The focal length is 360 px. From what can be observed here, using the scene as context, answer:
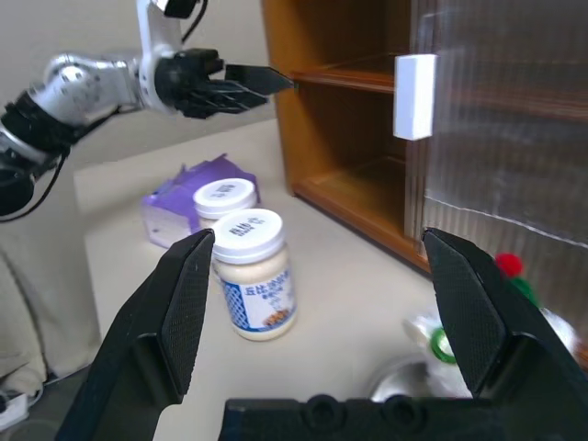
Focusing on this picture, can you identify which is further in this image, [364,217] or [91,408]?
[364,217]

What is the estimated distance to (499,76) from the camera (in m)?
0.21

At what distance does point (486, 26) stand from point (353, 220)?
0.724ft

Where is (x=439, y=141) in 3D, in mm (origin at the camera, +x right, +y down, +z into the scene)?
(109, -58, 262)

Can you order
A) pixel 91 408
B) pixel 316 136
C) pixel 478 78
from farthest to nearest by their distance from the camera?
pixel 316 136, pixel 478 78, pixel 91 408

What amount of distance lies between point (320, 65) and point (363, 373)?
0.33 metres

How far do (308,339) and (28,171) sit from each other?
12.78 inches

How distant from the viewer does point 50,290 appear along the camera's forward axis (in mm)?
1011

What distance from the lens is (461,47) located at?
0.23 m

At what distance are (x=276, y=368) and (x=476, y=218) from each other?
184 millimetres

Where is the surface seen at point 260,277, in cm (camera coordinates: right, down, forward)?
(-2.0, 4.0, 25.7)

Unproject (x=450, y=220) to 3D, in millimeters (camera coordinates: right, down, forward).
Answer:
(124, -1, 279)

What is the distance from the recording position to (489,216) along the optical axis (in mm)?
250

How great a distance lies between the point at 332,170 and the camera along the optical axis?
487 mm

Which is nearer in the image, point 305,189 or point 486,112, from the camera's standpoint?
point 486,112

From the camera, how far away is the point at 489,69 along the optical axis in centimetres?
21.6

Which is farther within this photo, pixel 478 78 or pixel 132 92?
pixel 132 92

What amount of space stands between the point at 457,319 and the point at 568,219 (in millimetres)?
172

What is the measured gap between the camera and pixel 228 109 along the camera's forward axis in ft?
1.09

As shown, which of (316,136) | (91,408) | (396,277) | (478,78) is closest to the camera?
(91,408)

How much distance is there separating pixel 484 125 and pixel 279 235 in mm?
153

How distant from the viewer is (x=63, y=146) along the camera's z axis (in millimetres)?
376

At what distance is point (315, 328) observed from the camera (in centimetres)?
30.6
